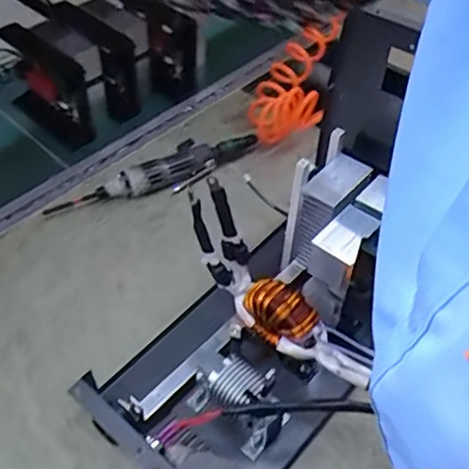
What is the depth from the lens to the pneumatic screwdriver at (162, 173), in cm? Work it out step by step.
Opposite edges: (43, 213), (257, 138)
Real size parallel to the image plane ≈ 33.2 cm
Size in pixels = √((257 - 43)² + (213 - 138)²) = 227 px
Focal length ≈ 580 px
Depth = focal length × real size / size in pixels = 580 × 33.2 / 227 = 84.8 cm
